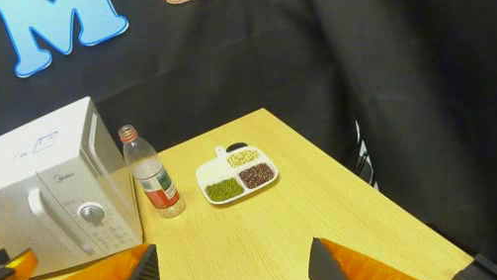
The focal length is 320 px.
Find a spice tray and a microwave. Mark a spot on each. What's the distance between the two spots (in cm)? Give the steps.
Spice tray: at (241, 170), depth ~ 63.2 cm
Microwave: at (35, 192), depth ~ 40.6 cm
Difference across the image ~ 32.2 cm
Depth difference = 63.2 - 40.6 = 22.6 cm
Distance = sqrt(difference across the image**2 + depth difference**2) = sqrt(32.2**2 + 22.6**2) = 39.3 cm
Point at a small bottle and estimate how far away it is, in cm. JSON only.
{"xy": [135, 147], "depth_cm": 52.3}
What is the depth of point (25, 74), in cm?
72.7
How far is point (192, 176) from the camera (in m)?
0.687
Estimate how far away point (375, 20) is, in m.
0.660
